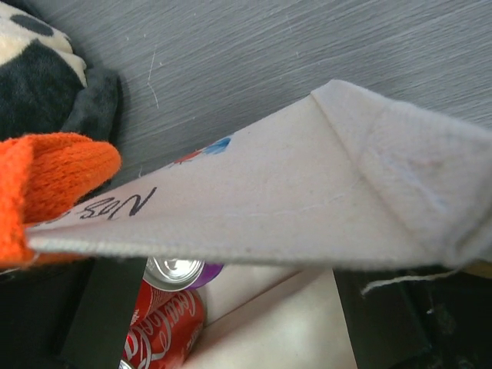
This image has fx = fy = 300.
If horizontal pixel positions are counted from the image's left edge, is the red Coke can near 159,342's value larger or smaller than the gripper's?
smaller

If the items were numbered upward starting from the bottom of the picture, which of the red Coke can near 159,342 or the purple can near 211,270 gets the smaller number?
the red Coke can

